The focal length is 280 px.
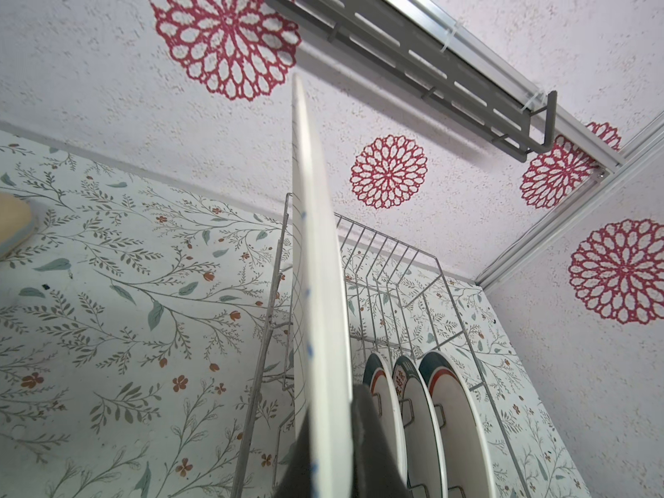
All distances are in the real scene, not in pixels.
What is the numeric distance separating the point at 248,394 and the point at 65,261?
0.279 meters

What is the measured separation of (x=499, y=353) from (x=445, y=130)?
1.621 ft

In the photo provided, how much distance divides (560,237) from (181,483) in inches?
34.51

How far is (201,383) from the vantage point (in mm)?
342

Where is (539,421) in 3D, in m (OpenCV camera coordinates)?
(0.425, 0.328, 0.555)

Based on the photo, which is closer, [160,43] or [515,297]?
[160,43]

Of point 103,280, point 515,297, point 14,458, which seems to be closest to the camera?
point 14,458

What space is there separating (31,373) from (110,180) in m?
0.300

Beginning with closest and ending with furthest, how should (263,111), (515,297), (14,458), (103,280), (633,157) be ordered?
(14,458)
(103,280)
(263,111)
(633,157)
(515,297)

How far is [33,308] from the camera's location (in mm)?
320

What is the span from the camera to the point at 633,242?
55.8cm

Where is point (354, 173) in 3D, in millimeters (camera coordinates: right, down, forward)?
(51, -153, 597)

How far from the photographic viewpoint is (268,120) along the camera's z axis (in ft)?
1.673

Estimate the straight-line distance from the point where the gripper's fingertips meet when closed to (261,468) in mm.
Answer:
295

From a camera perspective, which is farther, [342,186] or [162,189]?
[342,186]

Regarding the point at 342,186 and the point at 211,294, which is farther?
the point at 342,186

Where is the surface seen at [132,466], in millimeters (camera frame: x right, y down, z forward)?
(-188, 192, 275)

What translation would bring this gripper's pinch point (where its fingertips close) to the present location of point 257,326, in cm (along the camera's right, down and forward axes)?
(-11.3, 5.9, 32.5)

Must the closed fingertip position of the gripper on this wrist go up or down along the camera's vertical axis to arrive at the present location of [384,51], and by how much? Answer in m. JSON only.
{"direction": "up", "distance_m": 0.272}

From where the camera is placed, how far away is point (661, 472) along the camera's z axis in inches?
18.12

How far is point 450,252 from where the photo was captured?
0.780 metres

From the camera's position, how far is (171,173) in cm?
55.8

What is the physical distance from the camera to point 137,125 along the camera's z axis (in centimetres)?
49.9

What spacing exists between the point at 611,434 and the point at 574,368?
11.8 cm

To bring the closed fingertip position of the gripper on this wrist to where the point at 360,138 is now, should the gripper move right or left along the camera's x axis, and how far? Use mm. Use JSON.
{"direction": "right", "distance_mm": 55}

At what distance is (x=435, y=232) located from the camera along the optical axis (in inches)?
28.53

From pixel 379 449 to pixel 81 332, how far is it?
1.283ft
